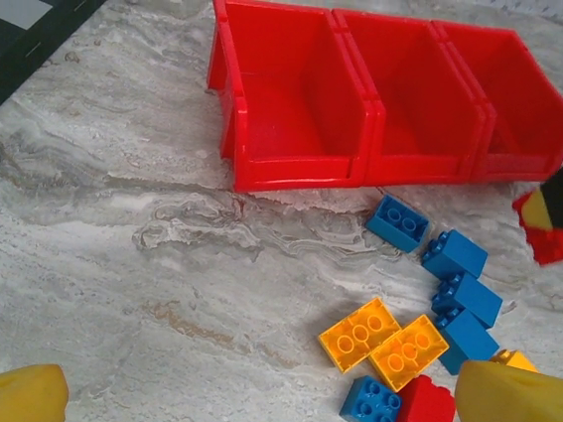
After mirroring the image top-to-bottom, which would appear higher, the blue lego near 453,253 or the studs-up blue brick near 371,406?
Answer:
The studs-up blue brick
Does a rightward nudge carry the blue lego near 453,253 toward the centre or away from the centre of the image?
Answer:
Away from the centre
